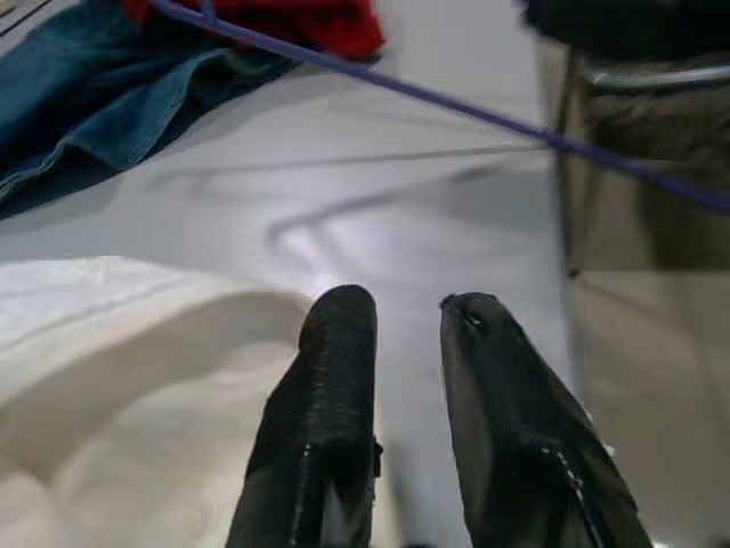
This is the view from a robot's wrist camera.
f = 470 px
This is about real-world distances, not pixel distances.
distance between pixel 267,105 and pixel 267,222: 5 inches
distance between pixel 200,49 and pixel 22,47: 6 inches
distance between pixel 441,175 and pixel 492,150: 1 inch
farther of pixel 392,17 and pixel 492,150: pixel 392,17
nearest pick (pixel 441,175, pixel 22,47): pixel 441,175
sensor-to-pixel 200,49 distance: 14 inches
